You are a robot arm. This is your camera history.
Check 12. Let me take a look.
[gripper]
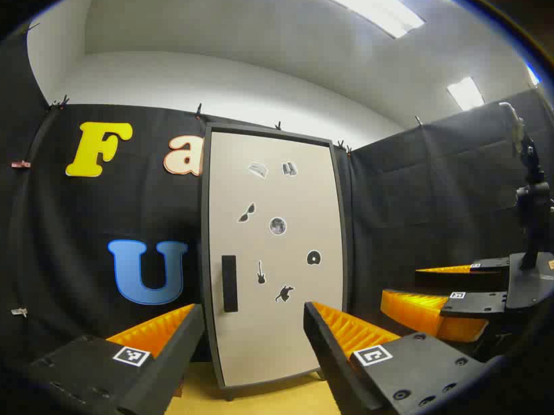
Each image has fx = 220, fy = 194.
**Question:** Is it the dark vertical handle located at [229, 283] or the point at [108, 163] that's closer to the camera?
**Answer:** dark vertical handle located at [229, 283]

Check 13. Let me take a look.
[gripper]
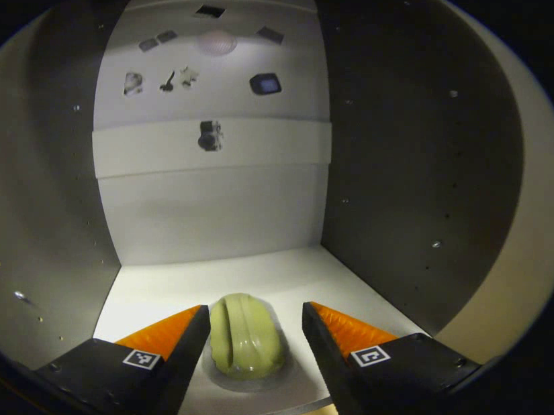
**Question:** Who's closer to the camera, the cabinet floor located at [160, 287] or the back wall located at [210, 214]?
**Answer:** cabinet floor

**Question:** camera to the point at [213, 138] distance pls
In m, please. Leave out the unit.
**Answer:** 0.261

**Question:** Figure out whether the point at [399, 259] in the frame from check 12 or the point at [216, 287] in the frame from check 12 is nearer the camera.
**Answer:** point at [216, 287] in the frame from check 12

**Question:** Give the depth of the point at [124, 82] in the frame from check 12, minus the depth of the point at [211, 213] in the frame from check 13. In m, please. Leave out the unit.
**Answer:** 0.618

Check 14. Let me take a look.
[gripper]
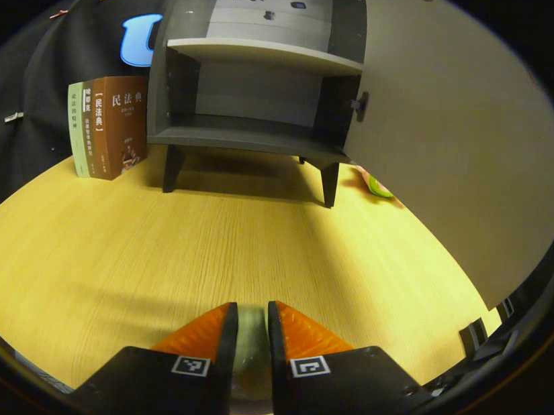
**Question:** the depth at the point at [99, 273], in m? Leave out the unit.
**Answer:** 0.186

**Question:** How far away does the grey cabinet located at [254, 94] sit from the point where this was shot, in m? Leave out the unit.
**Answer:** 0.504

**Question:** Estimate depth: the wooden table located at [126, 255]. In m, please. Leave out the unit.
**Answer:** 0.226

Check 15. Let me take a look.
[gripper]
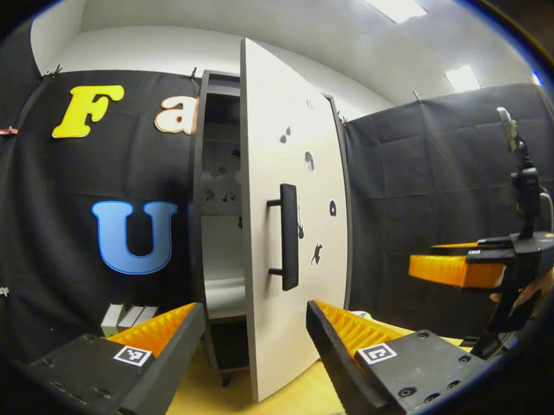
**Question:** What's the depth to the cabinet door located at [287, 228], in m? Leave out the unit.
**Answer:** 0.242

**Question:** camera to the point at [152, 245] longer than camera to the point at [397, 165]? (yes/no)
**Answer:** No.

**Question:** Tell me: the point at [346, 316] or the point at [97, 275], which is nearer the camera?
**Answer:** point at [346, 316]

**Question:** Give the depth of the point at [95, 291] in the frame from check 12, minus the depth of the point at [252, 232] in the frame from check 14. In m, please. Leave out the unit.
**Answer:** 0.219

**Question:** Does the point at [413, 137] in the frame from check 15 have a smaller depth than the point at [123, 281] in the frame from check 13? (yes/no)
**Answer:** No.

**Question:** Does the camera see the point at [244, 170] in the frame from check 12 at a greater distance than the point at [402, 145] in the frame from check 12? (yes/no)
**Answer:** No.

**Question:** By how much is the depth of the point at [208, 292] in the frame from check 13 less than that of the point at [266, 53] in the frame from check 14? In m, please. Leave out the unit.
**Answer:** 0.044

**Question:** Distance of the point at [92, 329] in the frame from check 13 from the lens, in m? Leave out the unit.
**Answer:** 0.129

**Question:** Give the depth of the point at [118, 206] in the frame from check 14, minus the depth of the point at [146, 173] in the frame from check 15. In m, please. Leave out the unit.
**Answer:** -0.400

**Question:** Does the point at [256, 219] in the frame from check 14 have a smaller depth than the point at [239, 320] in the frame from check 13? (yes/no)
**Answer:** No.

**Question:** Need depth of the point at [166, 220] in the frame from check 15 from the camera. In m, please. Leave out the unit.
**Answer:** 0.735

